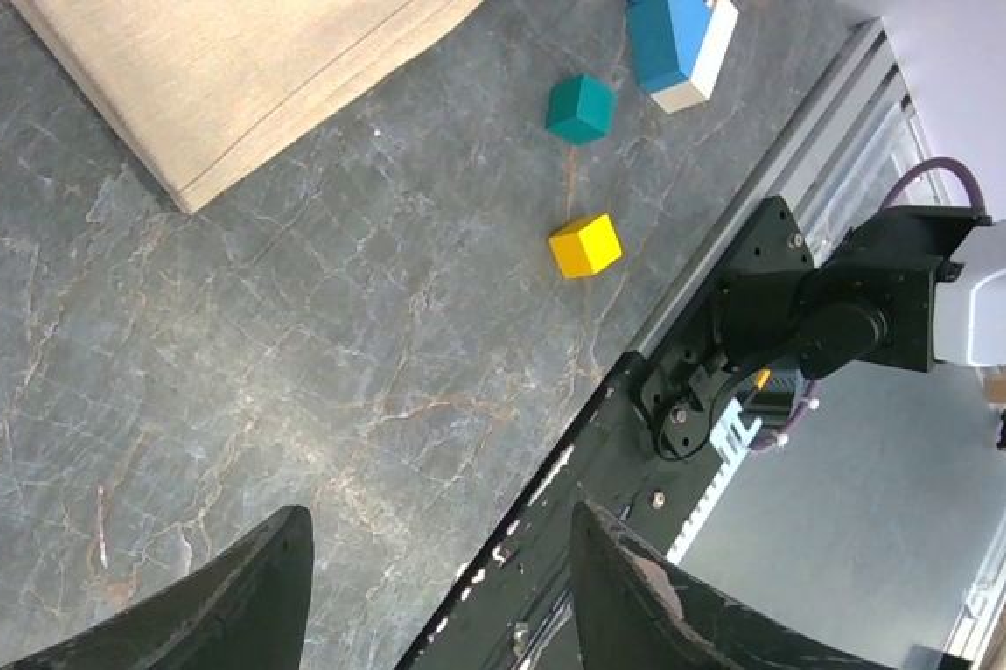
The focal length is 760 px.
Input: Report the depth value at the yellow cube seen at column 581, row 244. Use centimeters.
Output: around 41.0 cm
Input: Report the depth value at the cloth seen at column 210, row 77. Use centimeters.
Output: around 31.4 cm
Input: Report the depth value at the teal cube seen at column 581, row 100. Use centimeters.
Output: around 40.2 cm
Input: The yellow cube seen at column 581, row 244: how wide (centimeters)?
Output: around 3.5 cm
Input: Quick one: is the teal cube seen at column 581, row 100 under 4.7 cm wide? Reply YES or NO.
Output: YES
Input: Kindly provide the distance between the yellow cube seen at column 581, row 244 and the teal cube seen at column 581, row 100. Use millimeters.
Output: around 75 mm
